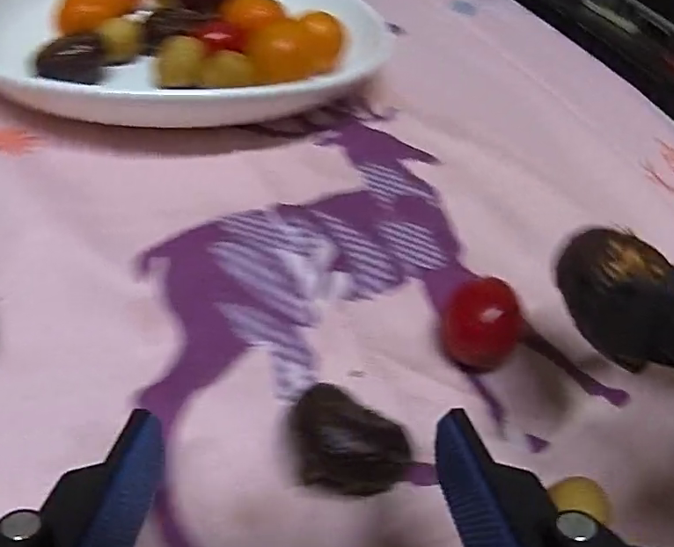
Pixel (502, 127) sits 316 millimetres from the camera.
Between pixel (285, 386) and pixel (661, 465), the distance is 145 millimetres.
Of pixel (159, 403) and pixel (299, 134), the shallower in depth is pixel (159, 403).
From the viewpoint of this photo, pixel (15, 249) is 171 millimetres away.
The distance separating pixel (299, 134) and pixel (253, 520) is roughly 185 millimetres.
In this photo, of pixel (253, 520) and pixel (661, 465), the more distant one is pixel (661, 465).
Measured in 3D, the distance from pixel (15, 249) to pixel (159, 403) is 82 millimetres.
